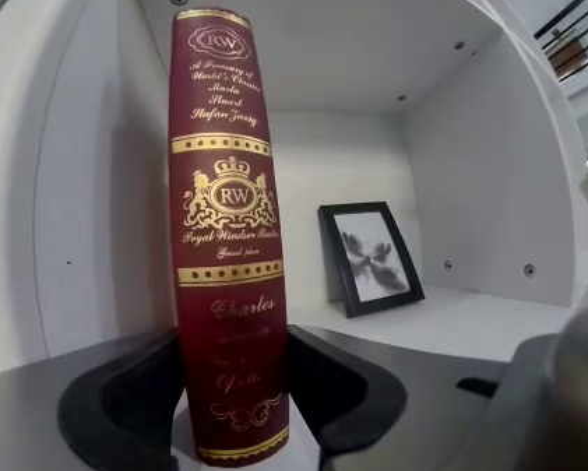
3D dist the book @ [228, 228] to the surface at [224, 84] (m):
0.06
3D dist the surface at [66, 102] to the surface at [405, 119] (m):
0.46
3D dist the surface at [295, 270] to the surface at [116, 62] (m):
0.30
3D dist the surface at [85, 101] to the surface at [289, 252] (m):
0.28
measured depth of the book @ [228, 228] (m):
0.07
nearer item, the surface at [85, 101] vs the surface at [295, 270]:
surface at [85, 101]
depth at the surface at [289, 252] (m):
0.30
